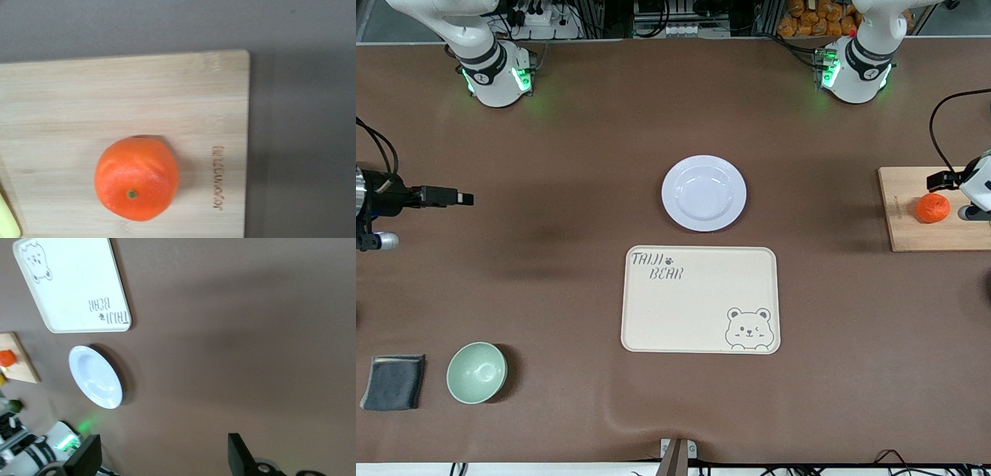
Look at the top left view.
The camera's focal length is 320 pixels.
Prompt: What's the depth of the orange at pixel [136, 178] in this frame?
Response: 25.8 centimetres.

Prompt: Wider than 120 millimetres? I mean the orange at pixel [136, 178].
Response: No.

